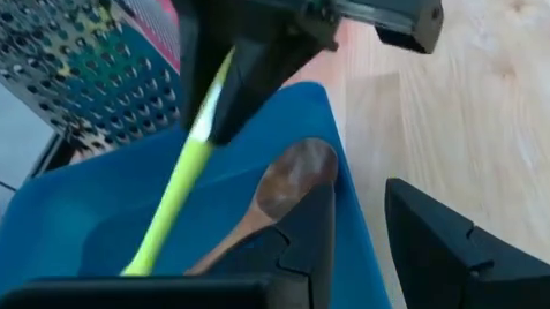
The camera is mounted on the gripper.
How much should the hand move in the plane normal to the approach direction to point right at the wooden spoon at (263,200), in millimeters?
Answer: left by 53, then down by 89
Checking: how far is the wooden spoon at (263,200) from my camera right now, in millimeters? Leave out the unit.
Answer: 275
